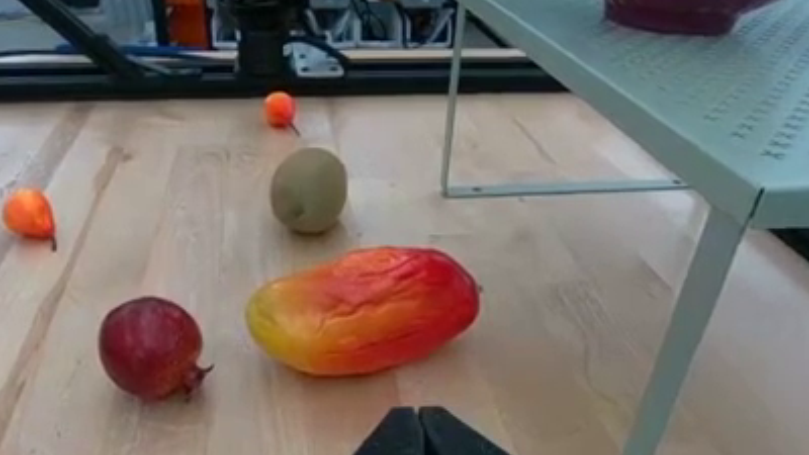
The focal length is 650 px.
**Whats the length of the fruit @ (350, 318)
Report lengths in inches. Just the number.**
4.5

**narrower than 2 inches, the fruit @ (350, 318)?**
no

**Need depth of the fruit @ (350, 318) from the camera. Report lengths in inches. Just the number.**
12.5

